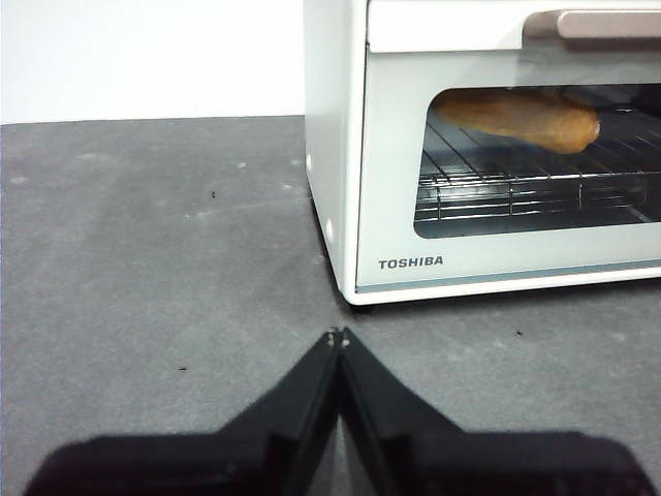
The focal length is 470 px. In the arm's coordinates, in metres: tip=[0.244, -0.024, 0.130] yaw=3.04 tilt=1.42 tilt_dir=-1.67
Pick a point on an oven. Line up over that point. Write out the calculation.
Oven: pixel (524, 131)
Where the gripper would land: below the image
Gap right in the image ~ 0.122 m
Gap up in the image ~ 0.221 m
Image right, in the arm's axes = (cos(yaw), sin(yaw)) = (cos(3.04), sin(3.04)) = (-0.995, 0.101)
Image up, in the arm's axes = (-sin(yaw), cos(yaw)) = (-0.101, -0.995)
Move = gap right * image right + gap up * image up = 0.122 * (-0.995, 0.101) + 0.221 * (-0.101, -0.995) = (-0.144, -0.208) m
New position = tip + move = (0.244, -0.024) + (-0.144, -0.208) = (0.100, -0.232) m
Length of the move = sqrt((-0.144)**2 + (-0.208)**2) = 0.253 m
Lined up already (within 0.02 m)? 0.253 >= 0.02, so no
